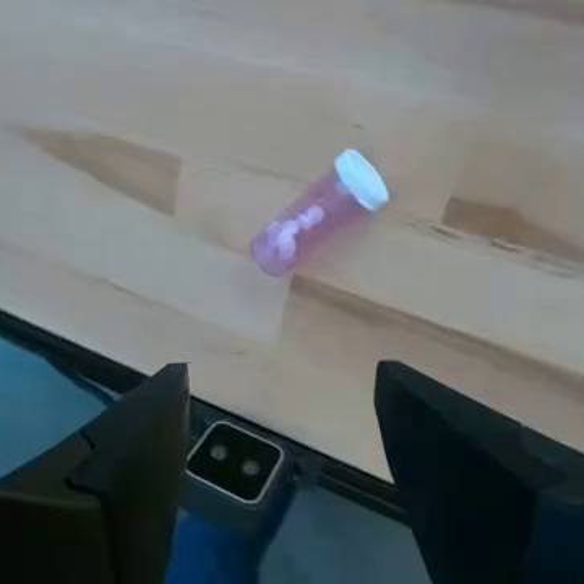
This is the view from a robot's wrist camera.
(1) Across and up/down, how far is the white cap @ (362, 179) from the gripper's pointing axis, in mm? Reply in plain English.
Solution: The in-plane displacement from the gripper axis to the white cap @ (362, 179) amounts to 39 mm right and 24 mm up.
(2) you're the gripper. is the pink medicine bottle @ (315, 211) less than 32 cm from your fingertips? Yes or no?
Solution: yes
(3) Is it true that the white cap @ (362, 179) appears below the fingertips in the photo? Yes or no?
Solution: No.
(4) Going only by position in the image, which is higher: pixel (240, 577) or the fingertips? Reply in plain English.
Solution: In the image, the fingertips appear higher than pixel (240, 577).
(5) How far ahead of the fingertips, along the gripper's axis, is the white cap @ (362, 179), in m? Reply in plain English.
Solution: The remaining forward travel before the fingers are even with the white cap @ (362, 179) is 0.119 m.
